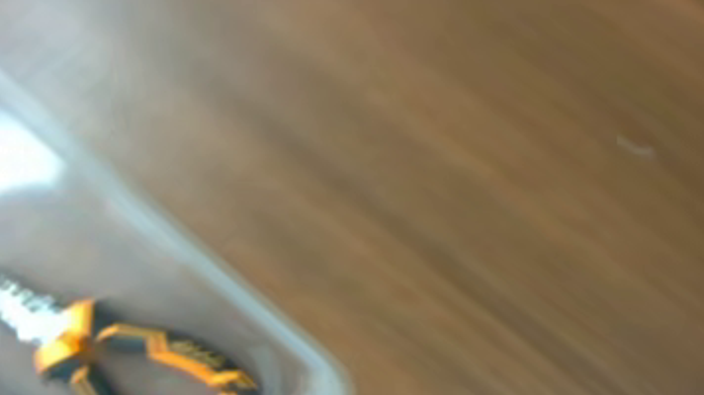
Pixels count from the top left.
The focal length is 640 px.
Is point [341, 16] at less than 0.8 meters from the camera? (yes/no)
Yes.
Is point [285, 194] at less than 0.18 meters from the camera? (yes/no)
No.
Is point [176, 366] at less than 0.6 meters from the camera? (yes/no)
Yes.
